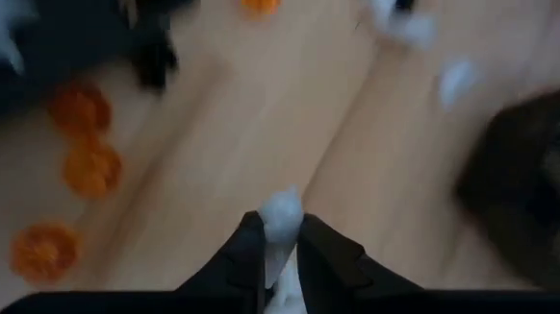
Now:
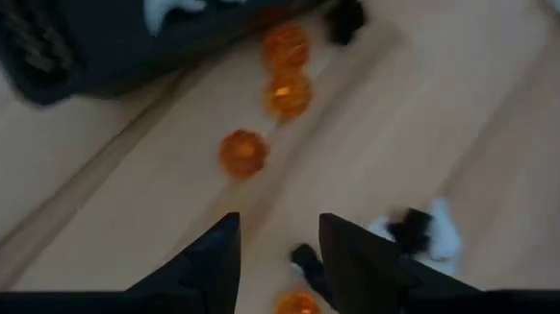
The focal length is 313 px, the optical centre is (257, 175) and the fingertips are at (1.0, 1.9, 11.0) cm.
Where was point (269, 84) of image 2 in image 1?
[68, 157]
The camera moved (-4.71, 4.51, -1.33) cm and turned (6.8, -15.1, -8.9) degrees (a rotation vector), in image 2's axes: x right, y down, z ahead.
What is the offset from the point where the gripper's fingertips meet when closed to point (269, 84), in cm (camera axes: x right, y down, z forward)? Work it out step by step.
In image 1: (68, 157)
Lens distortion: small
With the camera's turn undone = (68, 157) rotated by (-6.8, 15.1, 8.9) degrees = (169, 174)
Disparity in x = 169 − 269 = -100 px
Pixels from centre = 169 − 257 = -88 px
Depth = (focal length × move right − pixels from centre × move ahead) ÷ disparity = (313 × (-4.71) − (-88) × (-1.33)) ÷ (-100) = (-1474.23 − 117.04) ÷ (-100) = -1591.27 ÷ (-100) = 15.9 cm
Right of the camera = (x − centre x) × depth ÷ focal length = (269 − 257) × 15.9 ÷ 313 = 0.6 cm
Down from the camera = (y − centre y) × depth ÷ focal length = (84 − 175) × 15.9 ÷ 313 = -4.6 cm
From the fingertips = (right, down, depth) − fingertips = (0.6, -4.6, 15.9) − (1.0, 1.9, 11.0) = (-0.4, -6.5, 4.9) cm
Would the fingertips close on that exact spot? no
